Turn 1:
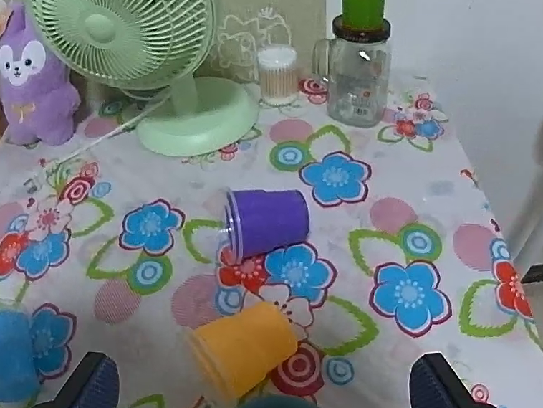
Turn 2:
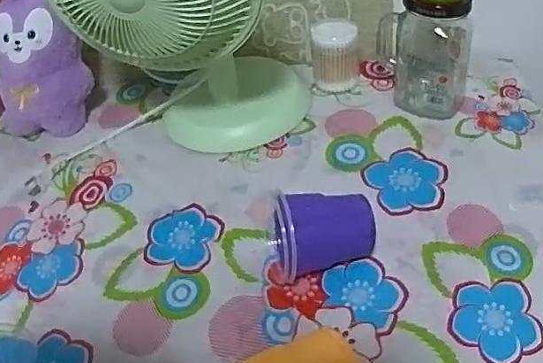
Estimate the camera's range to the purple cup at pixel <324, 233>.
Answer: 424 millimetres
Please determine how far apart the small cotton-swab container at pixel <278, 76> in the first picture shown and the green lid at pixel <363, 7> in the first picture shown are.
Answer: 167 millimetres
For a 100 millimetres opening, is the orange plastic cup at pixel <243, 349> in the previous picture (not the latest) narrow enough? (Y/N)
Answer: Y
